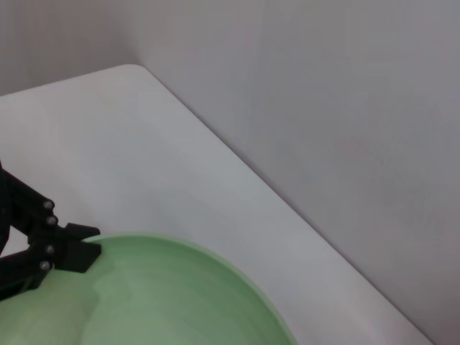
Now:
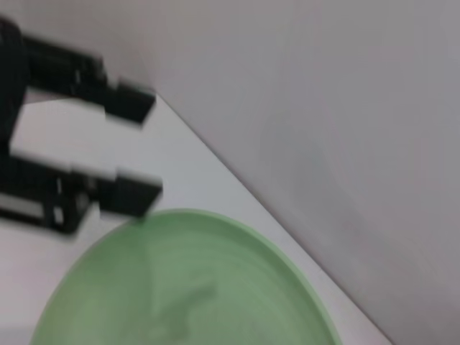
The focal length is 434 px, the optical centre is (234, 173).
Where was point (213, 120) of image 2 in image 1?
[202, 92]
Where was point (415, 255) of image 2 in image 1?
[408, 217]
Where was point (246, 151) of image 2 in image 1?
[237, 122]
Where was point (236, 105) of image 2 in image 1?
[223, 76]
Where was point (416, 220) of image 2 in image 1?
[407, 183]
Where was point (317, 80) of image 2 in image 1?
[300, 47]
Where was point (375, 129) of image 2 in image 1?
[362, 95]
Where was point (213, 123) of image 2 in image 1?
[202, 96]
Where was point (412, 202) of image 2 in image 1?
[402, 166]
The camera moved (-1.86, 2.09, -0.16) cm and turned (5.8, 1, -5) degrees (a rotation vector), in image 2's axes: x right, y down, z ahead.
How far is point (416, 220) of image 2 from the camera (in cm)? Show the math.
In image 1: (407, 183)
Lens distortion: small
Without the rotation = (407, 183) rotated by (-5.8, -1, 5) degrees = (396, 242)
Disparity in y = 242 - 220 = 22 px
Pixels from centre = 242 - 173 = 69 px
Depth = (focal length * move down - pixels from centre * move ahead) / disparity = (434 * 2.09 - 69 * (-0.16)) / 22 = (907.06 - (-11.04)) / 22 = 918.1 / 22 = 41.7 cm
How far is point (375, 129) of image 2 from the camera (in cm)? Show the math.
In image 1: (362, 95)
Lens distortion: small
Without the rotation = (362, 95) rotated by (-5.8, -1, 5) degrees = (357, 151)
Disparity in y = 151 - 129 = 22 px
Pixels from centre = 151 - 173 = -22 px
Depth = (focal length * move down - pixels from centre * move ahead) / disparity = (434 * 2.09 - (-22) * (-0.16)) / 22 = (907.06 - 3.52) / 22 = 903.54 / 22 = 41.1 cm
